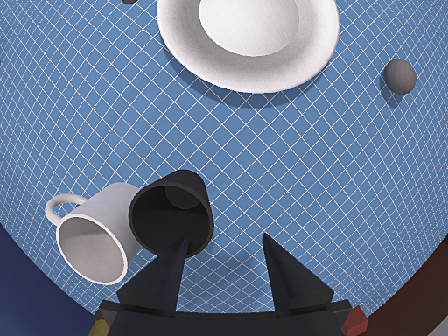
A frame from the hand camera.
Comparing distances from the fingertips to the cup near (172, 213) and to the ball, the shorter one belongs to the cup.
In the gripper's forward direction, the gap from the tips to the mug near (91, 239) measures 5.1 centimeters.
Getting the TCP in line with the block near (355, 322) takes 22.1 centimeters right and 23.7 centimeters down.
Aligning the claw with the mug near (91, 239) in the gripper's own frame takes 14.4 centimeters left and 4.5 centimeters down.
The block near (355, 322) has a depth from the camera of 25.9 centimeters.
